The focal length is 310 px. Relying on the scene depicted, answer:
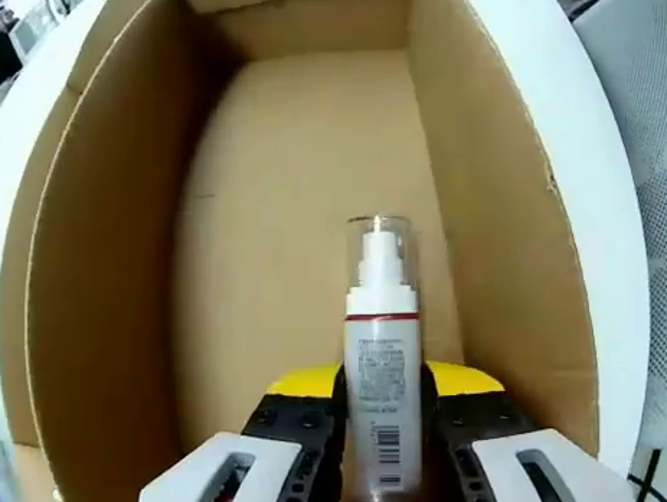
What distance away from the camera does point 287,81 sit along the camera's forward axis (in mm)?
179

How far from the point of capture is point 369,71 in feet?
0.57

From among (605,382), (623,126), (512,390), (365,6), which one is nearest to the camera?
(512,390)

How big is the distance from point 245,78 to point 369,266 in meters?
0.16

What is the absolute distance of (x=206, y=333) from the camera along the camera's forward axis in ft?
0.46

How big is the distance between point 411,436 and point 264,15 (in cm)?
23.2

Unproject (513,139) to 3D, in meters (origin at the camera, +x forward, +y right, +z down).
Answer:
(0.068, 0.048, -0.031)

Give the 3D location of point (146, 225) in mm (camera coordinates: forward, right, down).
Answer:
(136, -98, -11)

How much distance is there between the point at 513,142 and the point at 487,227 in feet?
0.11

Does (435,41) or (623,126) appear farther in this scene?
(623,126)

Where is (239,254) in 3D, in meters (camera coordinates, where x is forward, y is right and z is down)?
(0.150, -0.048, 0.002)

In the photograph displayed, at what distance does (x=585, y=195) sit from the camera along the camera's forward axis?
14.4 cm

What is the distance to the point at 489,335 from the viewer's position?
0.10 m

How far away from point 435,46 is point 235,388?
18.9cm

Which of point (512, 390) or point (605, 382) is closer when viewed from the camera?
point (512, 390)

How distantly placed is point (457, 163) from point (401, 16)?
0.12 metres

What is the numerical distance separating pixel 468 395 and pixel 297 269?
0.09m

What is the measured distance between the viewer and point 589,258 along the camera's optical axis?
0.13 metres

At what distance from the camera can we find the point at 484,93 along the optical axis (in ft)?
0.26

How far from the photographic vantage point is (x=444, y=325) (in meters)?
0.13

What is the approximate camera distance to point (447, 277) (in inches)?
5.36

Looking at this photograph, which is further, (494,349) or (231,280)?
(231,280)

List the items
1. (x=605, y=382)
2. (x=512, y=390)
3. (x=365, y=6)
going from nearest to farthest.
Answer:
(x=512, y=390)
(x=605, y=382)
(x=365, y=6)
